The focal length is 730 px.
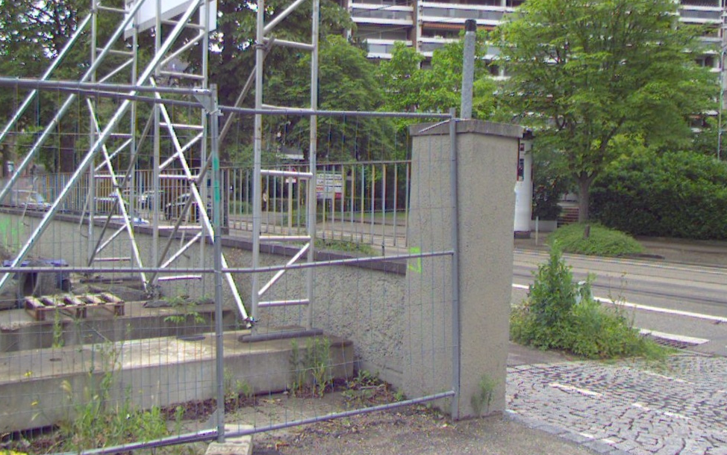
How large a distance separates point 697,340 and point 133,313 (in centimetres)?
693

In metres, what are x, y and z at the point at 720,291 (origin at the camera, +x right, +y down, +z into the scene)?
(6.15, 1.05, 13.60)

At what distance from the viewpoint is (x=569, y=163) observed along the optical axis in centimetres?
2902

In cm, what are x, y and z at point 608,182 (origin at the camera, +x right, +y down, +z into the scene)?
(1031, -185, 3257)

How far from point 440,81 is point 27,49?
102ft

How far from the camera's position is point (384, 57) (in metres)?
53.1

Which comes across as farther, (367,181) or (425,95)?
(425,95)

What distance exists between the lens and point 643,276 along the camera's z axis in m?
15.6

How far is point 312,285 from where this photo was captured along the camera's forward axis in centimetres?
649

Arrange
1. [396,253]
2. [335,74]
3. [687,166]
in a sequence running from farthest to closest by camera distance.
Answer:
1. [335,74]
2. [687,166]
3. [396,253]

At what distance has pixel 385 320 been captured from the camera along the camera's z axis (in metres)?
5.66

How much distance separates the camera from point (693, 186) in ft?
98.9

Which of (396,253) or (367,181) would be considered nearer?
(396,253)

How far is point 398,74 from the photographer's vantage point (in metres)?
54.0

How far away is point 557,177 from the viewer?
35.6 metres

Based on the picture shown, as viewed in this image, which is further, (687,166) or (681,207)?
(687,166)

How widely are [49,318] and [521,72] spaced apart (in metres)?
25.1

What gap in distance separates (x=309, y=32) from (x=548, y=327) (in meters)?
4.43

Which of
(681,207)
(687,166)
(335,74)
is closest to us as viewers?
(681,207)

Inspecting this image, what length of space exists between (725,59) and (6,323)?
41.5 m

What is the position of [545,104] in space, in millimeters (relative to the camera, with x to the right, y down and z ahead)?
(6925, -4585, 29226)

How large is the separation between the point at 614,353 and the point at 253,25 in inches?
207

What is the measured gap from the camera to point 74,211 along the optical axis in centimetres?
1202
